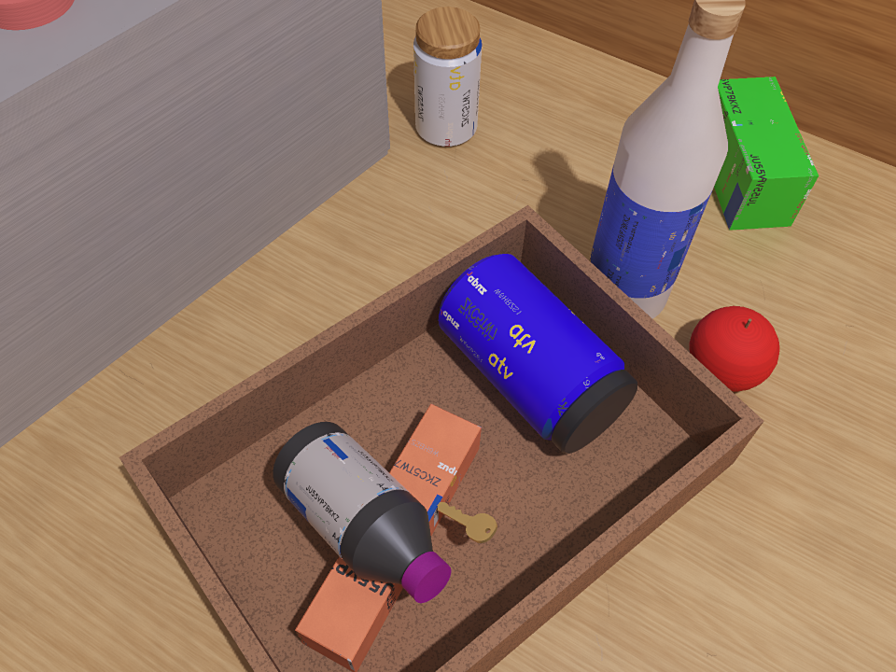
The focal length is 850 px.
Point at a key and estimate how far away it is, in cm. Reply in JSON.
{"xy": [471, 524], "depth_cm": 58.9}
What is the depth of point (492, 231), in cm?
70.5
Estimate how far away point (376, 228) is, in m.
0.802
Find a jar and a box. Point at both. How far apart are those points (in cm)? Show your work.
Jar: at (447, 76), depth ~ 77.8 cm
Box: at (762, 157), depth ~ 76.1 cm
Difference in the image plane ~ 29.3 cm
Depth difference = 77.8 - 76.1 = 1.7 cm
Straight-line distance = sqrt(difference in the image plane**2 + depth difference**2) = sqrt(29.3**2 + 1.7**2) = 29.3 cm
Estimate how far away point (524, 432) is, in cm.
68.6
